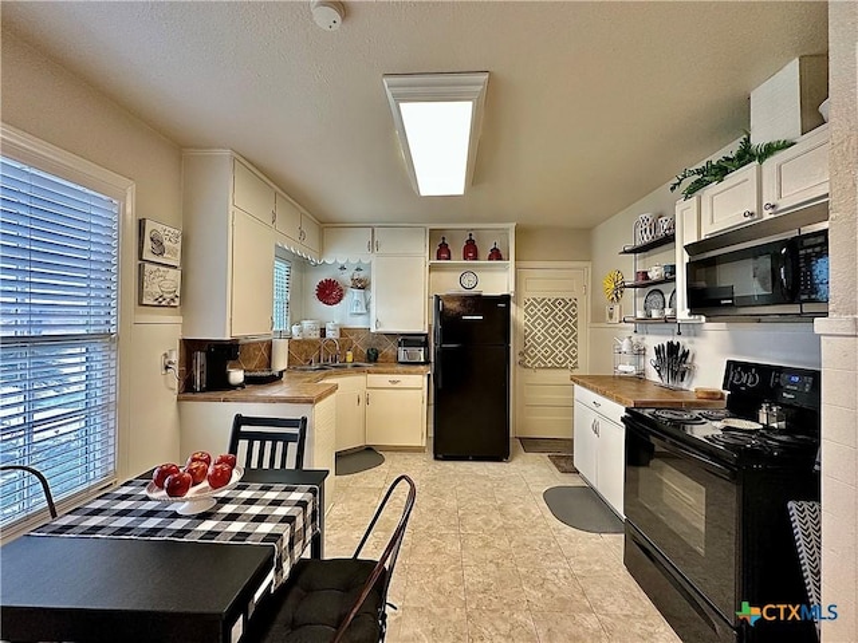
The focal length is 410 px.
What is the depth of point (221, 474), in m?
1.452
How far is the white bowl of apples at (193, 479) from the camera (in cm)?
142.8
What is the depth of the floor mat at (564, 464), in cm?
400.8
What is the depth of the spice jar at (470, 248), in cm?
460.2
